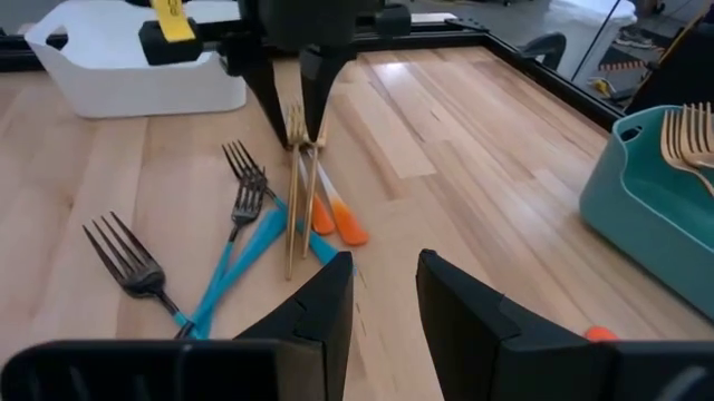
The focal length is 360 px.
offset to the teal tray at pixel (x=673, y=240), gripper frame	right: 8 in, down: 2 in, forward: 5 in
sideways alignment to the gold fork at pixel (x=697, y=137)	right: 11 in
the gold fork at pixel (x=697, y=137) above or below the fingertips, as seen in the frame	above
